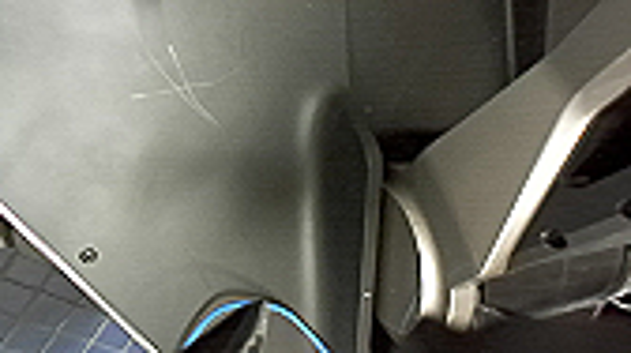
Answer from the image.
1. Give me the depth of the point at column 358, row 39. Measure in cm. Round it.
28 cm.
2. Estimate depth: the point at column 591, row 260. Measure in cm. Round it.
22 cm.
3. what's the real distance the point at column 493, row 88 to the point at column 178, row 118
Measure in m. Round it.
0.28 m.
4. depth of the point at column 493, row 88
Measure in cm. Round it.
32 cm.
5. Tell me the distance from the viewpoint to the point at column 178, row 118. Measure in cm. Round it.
21 cm.
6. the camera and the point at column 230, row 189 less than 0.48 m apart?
Yes.
